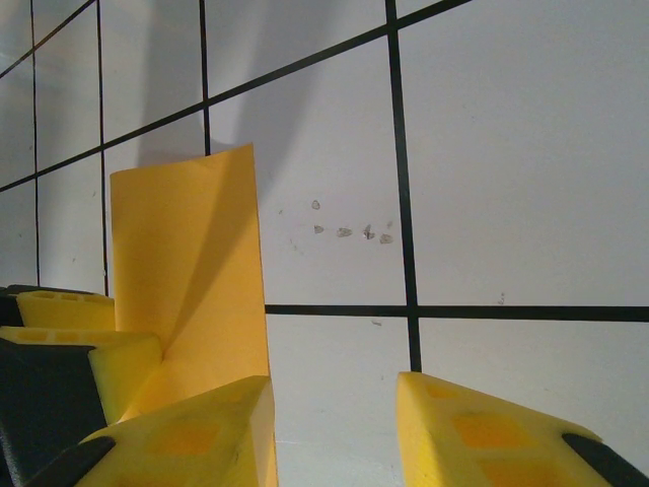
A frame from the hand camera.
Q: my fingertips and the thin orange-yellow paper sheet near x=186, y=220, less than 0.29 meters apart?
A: Yes.
